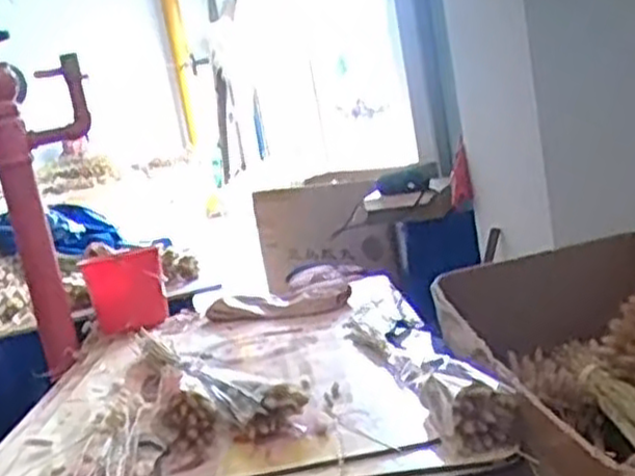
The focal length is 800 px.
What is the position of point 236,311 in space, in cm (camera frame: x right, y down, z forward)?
(-19.3, 17.5, 190.9)

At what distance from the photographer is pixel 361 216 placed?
266.7 centimetres

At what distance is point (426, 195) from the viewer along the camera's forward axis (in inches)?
107.43

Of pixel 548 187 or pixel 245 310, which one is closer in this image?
pixel 548 187

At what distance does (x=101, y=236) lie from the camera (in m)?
2.802

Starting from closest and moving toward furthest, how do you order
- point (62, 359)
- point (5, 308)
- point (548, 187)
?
point (548, 187) < point (62, 359) < point (5, 308)

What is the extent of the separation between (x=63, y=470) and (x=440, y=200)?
70.15 inches

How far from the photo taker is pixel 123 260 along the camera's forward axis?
6.419 feet

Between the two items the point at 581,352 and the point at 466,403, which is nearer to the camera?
the point at 466,403

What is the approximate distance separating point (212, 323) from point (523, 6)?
3.395 feet

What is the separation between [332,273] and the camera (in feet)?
9.260

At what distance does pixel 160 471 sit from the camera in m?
1.029

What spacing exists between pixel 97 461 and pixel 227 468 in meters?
0.195

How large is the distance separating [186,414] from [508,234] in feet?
3.487

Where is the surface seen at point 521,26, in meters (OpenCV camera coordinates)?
(0.332, -0.345, 1.320)

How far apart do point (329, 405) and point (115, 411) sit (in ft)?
1.139

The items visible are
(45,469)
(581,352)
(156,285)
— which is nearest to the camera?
(45,469)

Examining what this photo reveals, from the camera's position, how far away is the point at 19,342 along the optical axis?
246.0 centimetres

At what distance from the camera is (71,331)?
1823mm

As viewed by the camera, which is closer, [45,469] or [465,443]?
[465,443]

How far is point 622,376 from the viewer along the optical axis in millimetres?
1216

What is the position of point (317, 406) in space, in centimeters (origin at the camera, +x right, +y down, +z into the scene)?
(0.0, 24.2, 115.0)

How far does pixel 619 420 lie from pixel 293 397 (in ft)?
1.549
